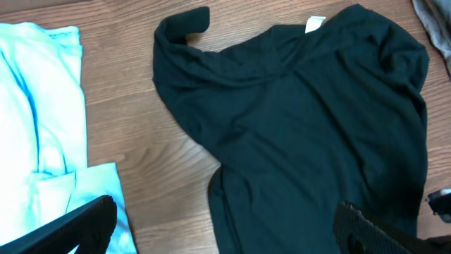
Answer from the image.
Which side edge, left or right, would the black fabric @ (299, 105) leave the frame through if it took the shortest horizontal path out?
right

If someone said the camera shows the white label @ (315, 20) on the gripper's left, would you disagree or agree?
disagree

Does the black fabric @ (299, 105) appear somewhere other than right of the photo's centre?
no

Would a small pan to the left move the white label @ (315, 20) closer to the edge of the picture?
yes

